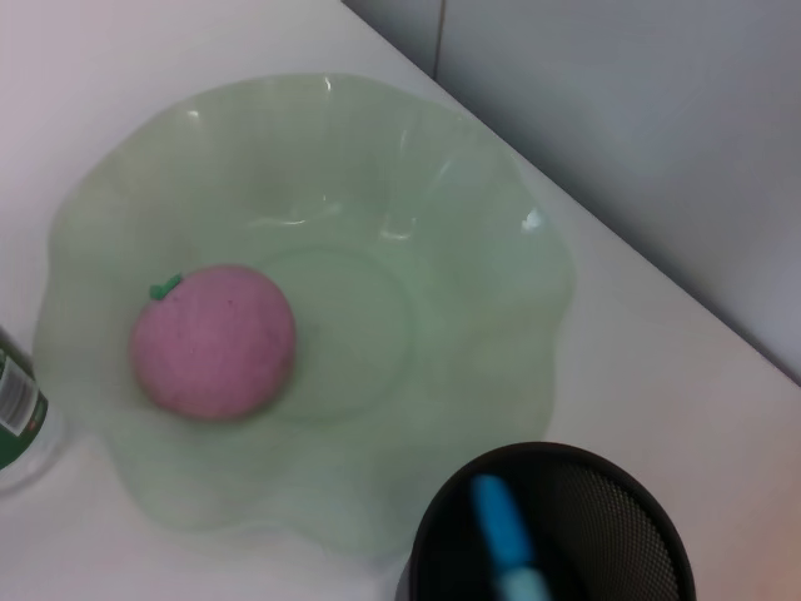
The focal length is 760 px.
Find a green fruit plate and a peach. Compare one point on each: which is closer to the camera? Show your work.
Green fruit plate: pixel (463, 238), depth ≈ 36.2 cm
Peach: pixel (214, 339), depth ≈ 29.2 cm
Comparison: 29.2 < 36.2
Answer: peach
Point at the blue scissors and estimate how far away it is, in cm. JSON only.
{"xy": [508, 547], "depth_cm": 23.1}
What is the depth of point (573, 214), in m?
0.397
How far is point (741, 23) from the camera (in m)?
0.280
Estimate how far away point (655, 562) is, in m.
0.230
